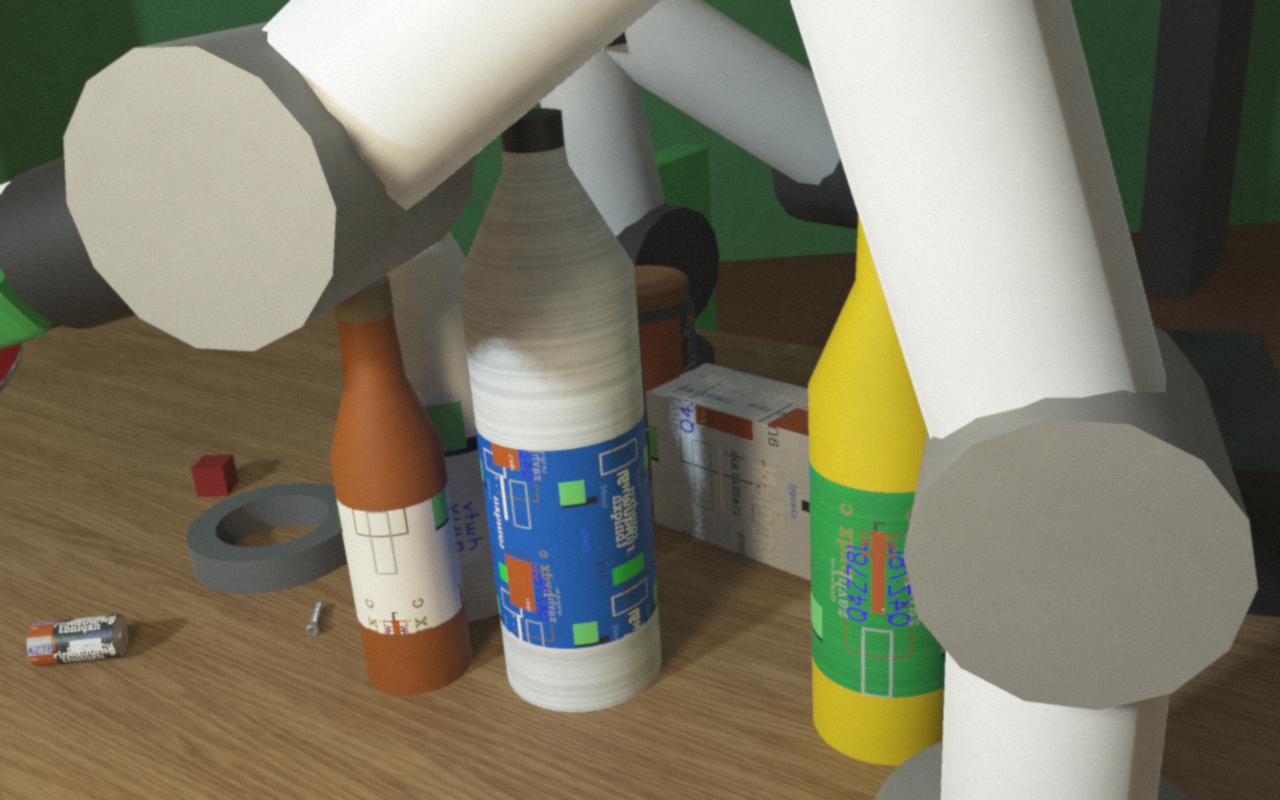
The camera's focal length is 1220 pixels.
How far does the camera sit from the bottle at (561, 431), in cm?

59.6

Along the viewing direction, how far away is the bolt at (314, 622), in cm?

74.5

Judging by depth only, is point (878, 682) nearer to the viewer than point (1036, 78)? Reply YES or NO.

NO

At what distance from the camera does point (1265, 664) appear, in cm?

65.7

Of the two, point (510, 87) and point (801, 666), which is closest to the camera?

point (510, 87)

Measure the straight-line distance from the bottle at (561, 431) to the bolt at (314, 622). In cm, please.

25.0

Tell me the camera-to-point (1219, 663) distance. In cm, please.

66.0

